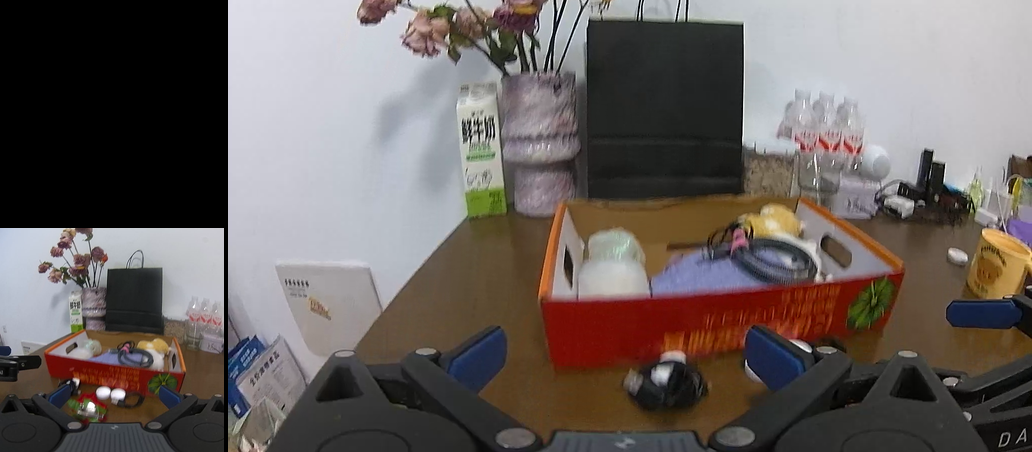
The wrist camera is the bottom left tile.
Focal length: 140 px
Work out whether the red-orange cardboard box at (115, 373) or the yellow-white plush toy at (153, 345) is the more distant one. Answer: Looks like the yellow-white plush toy.
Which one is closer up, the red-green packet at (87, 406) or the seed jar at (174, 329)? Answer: The red-green packet is nearer the lens.
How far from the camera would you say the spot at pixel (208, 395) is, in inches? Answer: Around 9.5 inches.
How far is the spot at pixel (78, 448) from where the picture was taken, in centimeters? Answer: It's roughly 3.7 centimeters from the lens.
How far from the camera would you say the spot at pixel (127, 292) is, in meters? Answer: About 0.574 meters.
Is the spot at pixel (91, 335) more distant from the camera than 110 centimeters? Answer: nope
